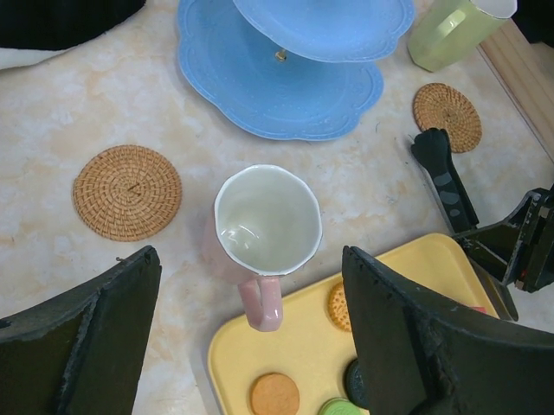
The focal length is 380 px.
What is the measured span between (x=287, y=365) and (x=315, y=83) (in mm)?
328

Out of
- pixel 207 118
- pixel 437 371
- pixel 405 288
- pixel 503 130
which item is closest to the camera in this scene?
pixel 437 371

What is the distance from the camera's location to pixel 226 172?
1.297 feet

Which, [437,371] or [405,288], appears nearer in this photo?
[437,371]

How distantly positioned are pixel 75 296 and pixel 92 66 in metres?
0.372

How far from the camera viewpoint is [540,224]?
0.352 metres

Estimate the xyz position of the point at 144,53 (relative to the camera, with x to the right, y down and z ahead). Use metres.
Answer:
(-0.150, -0.175, 0.411)

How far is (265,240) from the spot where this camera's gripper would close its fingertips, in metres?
0.218

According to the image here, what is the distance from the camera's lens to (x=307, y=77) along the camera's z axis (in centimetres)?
47.0

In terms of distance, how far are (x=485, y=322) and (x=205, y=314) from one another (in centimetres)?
29.2

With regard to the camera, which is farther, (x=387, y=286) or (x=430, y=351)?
(x=387, y=286)

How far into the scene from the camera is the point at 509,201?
51.4cm

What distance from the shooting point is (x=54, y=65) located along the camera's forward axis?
1.218 ft

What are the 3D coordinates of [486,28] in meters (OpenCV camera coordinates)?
(0.249, -0.214, 0.463)

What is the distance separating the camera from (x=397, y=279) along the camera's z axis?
11.0 cm

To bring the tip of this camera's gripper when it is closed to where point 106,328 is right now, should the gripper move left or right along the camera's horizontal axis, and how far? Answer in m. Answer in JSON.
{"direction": "left", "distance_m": 0.032}

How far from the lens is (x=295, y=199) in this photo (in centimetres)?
29.6

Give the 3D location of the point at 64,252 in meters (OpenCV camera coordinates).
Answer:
(-0.189, 0.040, 0.318)

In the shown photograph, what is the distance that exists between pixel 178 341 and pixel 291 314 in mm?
107

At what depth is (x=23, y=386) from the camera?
0.191 ft

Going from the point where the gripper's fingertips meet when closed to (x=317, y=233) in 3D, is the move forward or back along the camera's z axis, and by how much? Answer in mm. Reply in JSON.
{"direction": "forward", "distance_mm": 129}

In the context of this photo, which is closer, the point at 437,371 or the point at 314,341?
the point at 437,371

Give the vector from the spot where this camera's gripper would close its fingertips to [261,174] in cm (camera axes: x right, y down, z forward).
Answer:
(-0.1, -4.5, 13.8)

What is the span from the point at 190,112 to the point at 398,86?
0.955 ft

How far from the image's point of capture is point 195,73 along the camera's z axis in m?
0.410

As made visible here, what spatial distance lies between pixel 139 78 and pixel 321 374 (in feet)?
1.169

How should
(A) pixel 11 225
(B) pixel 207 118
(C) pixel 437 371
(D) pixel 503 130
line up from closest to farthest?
(C) pixel 437 371 → (A) pixel 11 225 → (B) pixel 207 118 → (D) pixel 503 130
